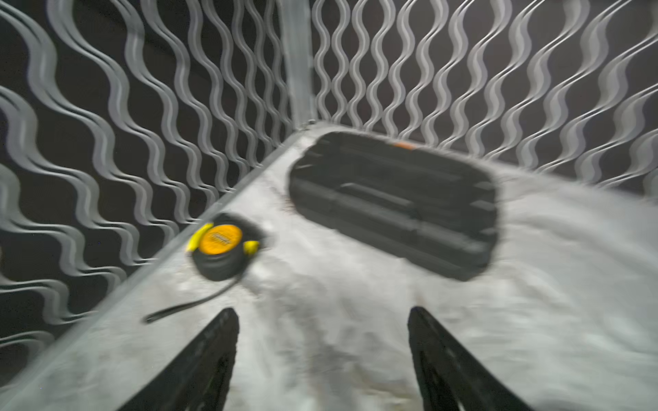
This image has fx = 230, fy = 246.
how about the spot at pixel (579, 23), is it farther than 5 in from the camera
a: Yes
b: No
a

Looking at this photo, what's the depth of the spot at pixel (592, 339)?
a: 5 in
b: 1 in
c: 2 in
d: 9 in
d

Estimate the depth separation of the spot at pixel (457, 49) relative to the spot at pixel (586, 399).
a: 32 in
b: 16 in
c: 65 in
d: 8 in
d

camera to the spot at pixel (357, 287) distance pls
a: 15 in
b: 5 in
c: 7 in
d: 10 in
d

